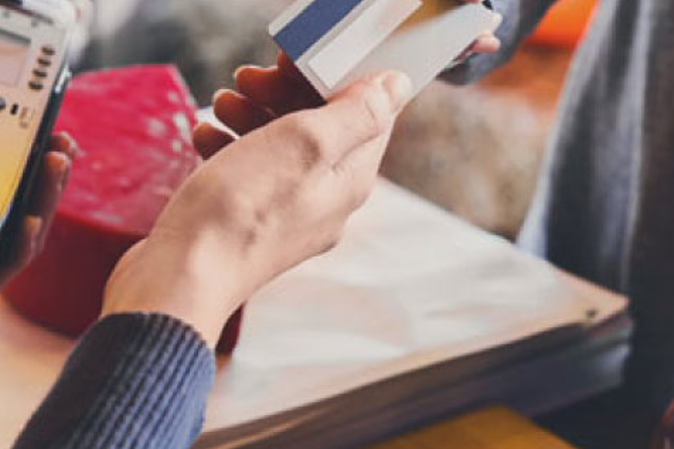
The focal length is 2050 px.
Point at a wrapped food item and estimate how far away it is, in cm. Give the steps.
Location: (111, 190)
Edges: (54, 329), (159, 65)
Apparent span = √((159 - 54)² + (329 - 65)²) = 284 px
Actual span ≈ 14.2 cm
Depth = focal length · actual span / apparent span = 2050 · 14.2 / 284 = 102.5 cm
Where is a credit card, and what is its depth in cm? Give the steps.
Location: (380, 16)
Edges: (278, 44), (484, 4)
Apparent span = √((484 - 278)² + (44 - 4)²) = 210 px
Actual span ≈ 9.2 cm
Depth = focal length · actual span / apparent span = 2050 · 9.2 / 210 = 89.8 cm
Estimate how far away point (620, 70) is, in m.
1.292
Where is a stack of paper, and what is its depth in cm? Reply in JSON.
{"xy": [266, 395], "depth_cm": 98.2}
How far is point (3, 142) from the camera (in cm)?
89.6
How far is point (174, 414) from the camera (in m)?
0.719
